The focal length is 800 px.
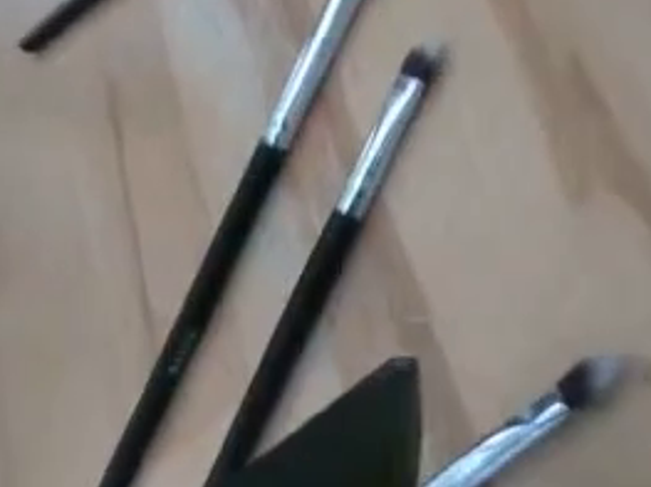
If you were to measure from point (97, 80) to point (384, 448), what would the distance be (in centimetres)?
19.4

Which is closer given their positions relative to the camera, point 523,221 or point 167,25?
point 523,221

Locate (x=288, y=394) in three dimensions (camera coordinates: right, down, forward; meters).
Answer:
(-0.007, 0.031, 0.167)

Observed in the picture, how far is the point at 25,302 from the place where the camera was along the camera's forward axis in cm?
24.1

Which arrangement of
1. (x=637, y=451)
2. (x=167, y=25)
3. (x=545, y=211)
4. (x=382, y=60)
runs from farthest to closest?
(x=167, y=25)
(x=382, y=60)
(x=545, y=211)
(x=637, y=451)

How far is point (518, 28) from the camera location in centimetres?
15.1

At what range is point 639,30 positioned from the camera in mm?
133

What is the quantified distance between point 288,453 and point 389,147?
0.315 feet

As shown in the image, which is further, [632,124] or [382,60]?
[382,60]

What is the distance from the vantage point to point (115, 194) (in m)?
0.23

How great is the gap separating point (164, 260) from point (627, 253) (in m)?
0.12

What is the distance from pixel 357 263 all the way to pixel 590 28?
6.3 cm

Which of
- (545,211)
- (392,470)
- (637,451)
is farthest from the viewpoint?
(545,211)

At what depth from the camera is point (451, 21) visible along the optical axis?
0.532 ft

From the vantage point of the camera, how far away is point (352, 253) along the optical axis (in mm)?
164

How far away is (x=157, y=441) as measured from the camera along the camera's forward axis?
190mm

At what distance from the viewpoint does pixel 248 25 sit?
207 millimetres

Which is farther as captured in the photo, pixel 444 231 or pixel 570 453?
pixel 444 231

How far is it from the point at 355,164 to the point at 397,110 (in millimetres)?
14

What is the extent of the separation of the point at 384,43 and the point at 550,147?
50 mm

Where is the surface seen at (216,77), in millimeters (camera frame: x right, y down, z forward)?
(-26, -41, 210)

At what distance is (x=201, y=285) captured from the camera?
7.39 inches

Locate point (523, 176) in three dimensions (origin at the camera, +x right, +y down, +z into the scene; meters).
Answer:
(0.036, -0.012, 0.142)
